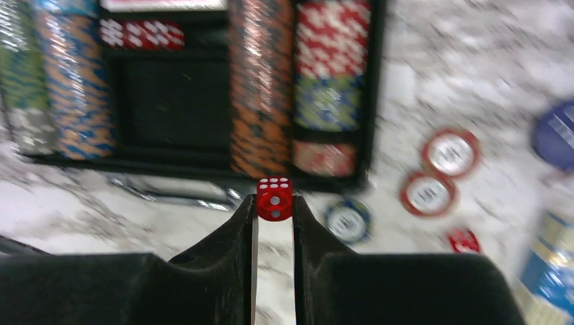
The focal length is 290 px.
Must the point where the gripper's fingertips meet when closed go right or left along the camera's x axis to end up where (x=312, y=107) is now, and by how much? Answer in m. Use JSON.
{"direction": "right", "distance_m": 0.019}

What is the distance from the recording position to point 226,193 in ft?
0.831

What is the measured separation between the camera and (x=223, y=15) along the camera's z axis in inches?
7.52

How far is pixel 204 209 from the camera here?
265 mm

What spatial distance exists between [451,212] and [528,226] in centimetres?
5.4

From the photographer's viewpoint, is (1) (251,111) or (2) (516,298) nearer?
(1) (251,111)

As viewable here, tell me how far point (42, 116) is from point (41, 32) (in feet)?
0.205

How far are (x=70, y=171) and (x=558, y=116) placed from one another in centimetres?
40.3

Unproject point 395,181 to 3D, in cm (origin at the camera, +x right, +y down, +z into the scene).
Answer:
(8.1, 1.3, 22.3)

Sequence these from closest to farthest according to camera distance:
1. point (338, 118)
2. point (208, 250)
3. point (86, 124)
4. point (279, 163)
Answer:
point (208, 250)
point (338, 118)
point (279, 163)
point (86, 124)

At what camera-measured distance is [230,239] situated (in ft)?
0.290

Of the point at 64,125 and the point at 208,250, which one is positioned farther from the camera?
the point at 64,125

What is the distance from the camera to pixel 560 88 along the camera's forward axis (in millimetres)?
185

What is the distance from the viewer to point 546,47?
0.593 ft

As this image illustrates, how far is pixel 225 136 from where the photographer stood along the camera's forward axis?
0.765 ft

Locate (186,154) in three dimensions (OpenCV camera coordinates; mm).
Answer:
(-79, -7, 226)

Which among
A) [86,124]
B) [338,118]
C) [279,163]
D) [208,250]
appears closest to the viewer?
[208,250]

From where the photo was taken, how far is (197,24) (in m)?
0.202

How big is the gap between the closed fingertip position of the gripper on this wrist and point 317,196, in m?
0.095

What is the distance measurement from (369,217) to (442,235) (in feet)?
0.186

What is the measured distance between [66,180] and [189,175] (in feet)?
0.556

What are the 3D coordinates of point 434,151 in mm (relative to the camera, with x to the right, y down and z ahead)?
(105, -9, 209)

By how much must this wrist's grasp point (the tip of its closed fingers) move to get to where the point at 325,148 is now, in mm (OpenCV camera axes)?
(28, -28, 31)

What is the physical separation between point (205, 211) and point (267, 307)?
111 millimetres

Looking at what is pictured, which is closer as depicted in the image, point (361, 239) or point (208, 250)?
point (208, 250)

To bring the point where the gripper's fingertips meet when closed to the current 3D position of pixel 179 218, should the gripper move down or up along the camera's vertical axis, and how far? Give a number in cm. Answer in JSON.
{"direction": "down", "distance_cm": 3.2}

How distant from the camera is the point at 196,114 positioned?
23.4 centimetres
